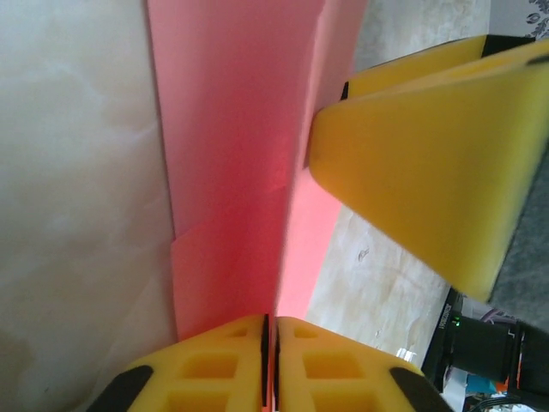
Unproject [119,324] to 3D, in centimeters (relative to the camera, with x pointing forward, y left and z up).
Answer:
(7.0, 3.1, -2.4)

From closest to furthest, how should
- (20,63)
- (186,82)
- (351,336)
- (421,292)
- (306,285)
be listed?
(20,63) < (186,82) < (306,285) < (351,336) < (421,292)

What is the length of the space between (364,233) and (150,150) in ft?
0.43

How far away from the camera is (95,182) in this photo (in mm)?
63

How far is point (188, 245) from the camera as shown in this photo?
0.264ft

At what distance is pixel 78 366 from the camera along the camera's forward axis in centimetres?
6.4

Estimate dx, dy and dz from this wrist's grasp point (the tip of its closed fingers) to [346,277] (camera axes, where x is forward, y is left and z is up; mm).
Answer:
(68, -37, 1)

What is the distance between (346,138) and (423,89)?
0.053 ft

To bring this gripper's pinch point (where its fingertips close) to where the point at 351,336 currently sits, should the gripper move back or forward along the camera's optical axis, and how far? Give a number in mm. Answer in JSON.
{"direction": "forward", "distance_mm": 82}

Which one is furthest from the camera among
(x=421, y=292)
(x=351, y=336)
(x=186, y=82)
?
(x=421, y=292)

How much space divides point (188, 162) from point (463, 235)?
0.183ft

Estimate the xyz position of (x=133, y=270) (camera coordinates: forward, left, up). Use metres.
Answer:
(0.071, 0.029, -0.013)

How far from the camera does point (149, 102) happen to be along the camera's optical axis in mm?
69

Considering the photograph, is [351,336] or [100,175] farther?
[351,336]

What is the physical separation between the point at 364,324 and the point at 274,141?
0.481 ft

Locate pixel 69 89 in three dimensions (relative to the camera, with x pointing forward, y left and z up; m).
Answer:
(0.057, 0.034, 0.020)

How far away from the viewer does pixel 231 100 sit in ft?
0.25

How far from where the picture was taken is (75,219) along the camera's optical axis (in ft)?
0.20

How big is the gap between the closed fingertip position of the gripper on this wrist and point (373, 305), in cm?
12.3

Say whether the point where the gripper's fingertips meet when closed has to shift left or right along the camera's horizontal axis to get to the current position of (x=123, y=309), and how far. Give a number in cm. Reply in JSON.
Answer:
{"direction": "left", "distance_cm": 3.1}

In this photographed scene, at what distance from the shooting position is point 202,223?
0.08 m

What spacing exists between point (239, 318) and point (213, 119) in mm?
53

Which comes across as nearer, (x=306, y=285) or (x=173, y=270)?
(x=173, y=270)

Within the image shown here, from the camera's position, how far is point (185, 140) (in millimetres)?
75

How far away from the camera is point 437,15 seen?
0.777 ft

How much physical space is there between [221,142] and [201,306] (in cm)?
4.1

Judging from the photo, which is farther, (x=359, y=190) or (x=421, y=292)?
(x=421, y=292)
